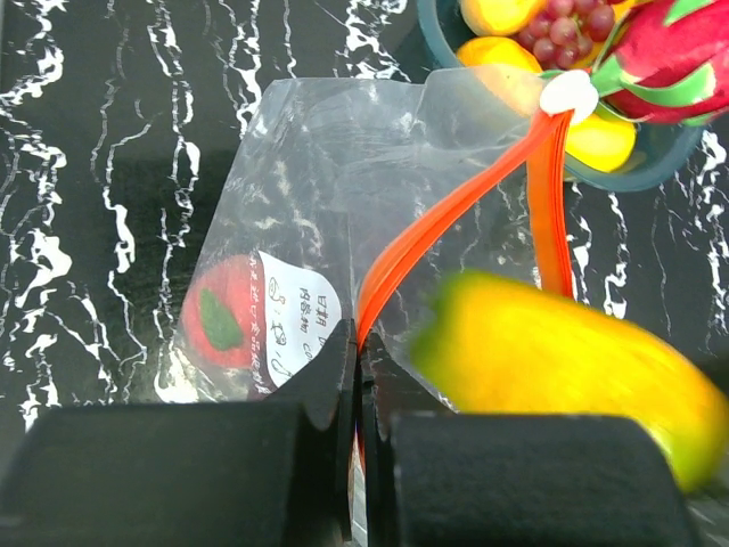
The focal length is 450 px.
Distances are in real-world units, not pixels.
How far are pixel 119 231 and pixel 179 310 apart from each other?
0.249ft

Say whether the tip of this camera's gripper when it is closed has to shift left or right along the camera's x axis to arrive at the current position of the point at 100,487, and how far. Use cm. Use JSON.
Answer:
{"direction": "left", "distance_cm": 1.7}

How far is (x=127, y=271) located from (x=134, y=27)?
0.196m

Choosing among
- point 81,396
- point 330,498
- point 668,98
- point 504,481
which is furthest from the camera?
point 81,396

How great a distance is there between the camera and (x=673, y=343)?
1.360ft

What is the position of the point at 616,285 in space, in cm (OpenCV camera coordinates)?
(23.2, 0.7, 40.9)

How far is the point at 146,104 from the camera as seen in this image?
0.349 metres

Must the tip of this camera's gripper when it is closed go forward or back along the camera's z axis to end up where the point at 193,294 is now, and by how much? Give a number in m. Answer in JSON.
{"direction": "forward", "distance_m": 0.187}

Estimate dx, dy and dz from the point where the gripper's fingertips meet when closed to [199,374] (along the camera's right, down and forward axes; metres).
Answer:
(-0.125, 0.055, 0.189)

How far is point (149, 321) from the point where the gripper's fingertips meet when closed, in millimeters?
249

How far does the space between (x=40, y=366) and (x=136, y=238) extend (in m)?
0.115

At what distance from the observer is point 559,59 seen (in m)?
0.341

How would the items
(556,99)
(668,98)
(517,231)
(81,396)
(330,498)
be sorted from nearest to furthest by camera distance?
(330,498) → (556,99) → (668,98) → (81,396) → (517,231)

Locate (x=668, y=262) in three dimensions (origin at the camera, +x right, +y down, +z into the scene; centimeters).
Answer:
(28.9, -1.4, 42.0)

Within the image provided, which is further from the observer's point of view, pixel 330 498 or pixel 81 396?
pixel 81 396

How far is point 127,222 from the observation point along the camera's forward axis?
0.340 meters

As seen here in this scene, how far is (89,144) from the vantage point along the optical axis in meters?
0.340

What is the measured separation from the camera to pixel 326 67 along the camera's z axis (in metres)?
0.376

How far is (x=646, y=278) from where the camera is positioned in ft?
1.361

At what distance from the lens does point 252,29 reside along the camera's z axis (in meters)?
0.369

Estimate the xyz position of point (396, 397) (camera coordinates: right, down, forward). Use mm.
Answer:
(6, 23, 87)

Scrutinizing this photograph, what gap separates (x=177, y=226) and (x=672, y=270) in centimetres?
44.9

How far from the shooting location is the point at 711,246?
0.430 meters

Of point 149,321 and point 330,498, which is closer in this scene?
point 330,498

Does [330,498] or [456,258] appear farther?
[456,258]

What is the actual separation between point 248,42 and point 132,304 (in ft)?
0.764
